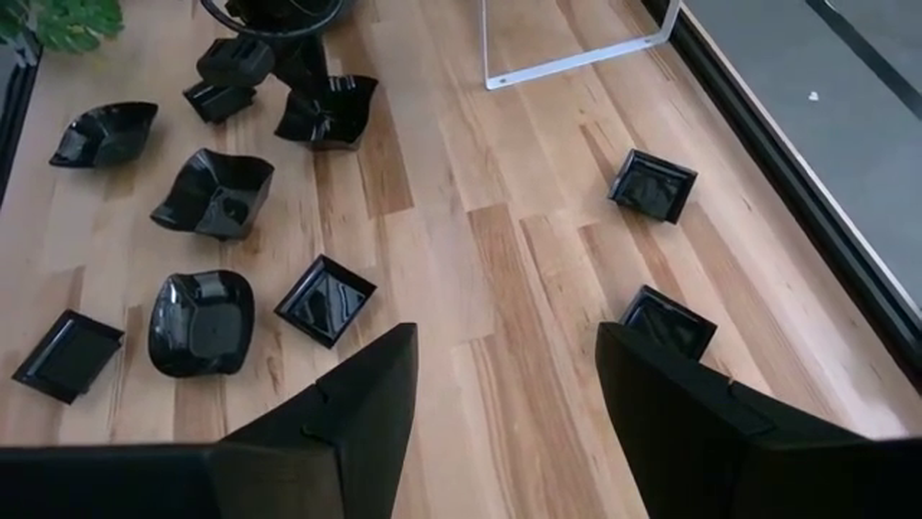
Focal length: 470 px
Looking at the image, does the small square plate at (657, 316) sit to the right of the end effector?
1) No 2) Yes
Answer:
2
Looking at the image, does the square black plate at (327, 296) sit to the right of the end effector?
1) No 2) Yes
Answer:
1
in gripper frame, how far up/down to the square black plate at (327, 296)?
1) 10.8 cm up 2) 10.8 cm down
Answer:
2
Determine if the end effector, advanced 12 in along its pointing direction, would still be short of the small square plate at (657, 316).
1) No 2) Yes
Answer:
1
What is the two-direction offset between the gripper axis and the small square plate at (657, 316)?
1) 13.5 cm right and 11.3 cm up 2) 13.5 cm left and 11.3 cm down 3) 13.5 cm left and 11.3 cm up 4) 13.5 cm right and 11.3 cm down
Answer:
4
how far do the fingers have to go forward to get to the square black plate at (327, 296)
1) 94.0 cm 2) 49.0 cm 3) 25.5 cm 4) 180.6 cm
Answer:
3
